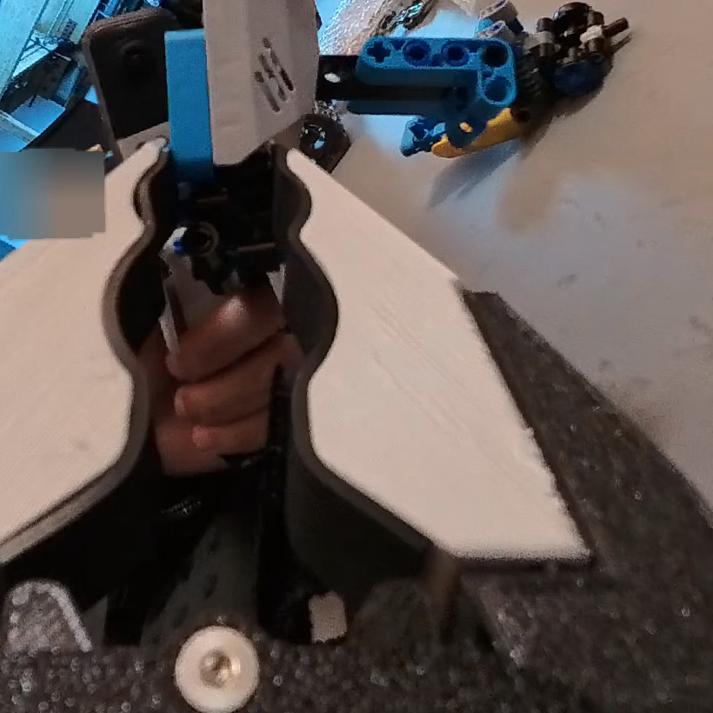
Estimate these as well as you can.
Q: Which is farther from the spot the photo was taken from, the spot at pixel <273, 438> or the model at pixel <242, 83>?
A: Farther: the spot at pixel <273, 438>
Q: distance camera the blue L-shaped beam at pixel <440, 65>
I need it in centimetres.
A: I'd estimate 14.7 centimetres.
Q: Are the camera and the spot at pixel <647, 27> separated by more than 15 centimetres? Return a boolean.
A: True
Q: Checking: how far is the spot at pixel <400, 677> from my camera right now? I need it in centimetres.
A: Approximately 5.8 centimetres.
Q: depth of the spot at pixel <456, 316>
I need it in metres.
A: It's roughly 0.094 metres from the lens.
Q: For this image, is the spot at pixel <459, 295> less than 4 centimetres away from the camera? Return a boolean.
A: False
